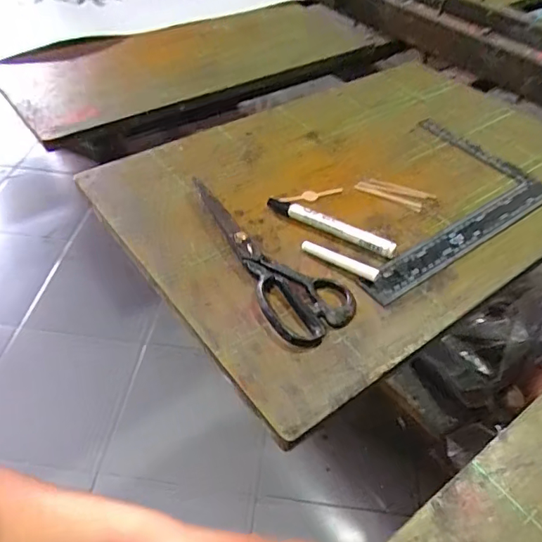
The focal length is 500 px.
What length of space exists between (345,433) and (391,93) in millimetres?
905

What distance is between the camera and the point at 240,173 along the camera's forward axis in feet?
2.078

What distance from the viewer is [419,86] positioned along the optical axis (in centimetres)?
82.0

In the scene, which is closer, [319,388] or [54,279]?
[319,388]

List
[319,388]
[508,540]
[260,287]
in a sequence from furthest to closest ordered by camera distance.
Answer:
[260,287] > [319,388] > [508,540]

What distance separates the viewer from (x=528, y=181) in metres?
0.628

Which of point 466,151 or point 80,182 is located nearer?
point 80,182

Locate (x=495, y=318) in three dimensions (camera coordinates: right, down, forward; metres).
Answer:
(0.557, 0.117, 1.235)

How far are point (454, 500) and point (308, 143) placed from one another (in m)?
0.469

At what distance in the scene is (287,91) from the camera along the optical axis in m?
0.945

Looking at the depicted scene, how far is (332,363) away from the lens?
421 mm

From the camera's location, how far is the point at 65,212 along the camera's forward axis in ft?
6.963

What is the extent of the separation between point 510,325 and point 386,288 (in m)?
0.826

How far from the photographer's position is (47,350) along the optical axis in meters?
1.798

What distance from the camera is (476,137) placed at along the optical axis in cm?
70.5

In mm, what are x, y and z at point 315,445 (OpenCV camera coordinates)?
(120, 473, 1353)

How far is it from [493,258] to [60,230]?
189.7 cm

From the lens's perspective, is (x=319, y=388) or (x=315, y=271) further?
(x=315, y=271)

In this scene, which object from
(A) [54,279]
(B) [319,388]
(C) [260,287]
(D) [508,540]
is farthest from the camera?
(A) [54,279]

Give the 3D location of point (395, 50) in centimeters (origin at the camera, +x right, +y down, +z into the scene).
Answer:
(26.5, -47.0, 106.2)

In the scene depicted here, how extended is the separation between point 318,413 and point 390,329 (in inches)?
4.37

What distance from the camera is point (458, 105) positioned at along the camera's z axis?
2.598 feet

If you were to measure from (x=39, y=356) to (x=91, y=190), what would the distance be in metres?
1.439
